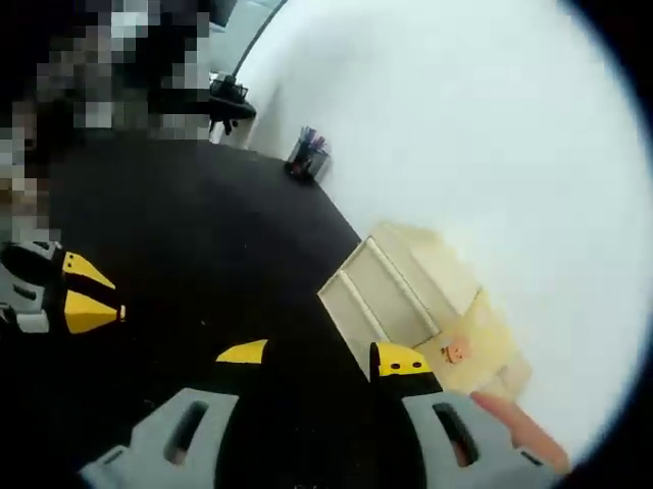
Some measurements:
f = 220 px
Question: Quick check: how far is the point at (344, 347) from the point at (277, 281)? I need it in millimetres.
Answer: 125 mm

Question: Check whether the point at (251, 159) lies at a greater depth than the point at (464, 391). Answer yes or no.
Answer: Yes

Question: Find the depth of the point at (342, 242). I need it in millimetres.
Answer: 450 mm

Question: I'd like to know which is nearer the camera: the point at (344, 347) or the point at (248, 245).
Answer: The point at (344, 347)

